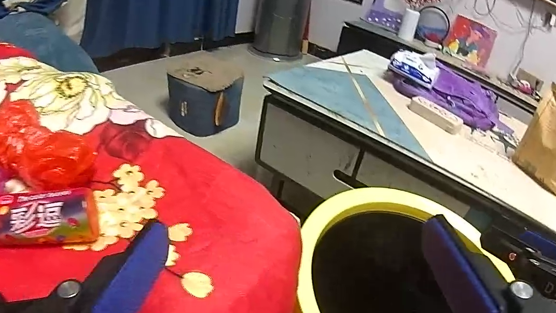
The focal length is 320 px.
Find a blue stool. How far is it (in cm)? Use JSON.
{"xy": [207, 86], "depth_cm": 120.5}
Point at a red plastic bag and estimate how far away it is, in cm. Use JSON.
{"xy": [48, 159], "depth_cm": 17.0}
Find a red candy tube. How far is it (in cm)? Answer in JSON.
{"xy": [33, 218], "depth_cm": 14.2}
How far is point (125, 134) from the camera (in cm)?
25.5
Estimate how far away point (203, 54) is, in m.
2.17
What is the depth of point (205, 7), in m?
2.01
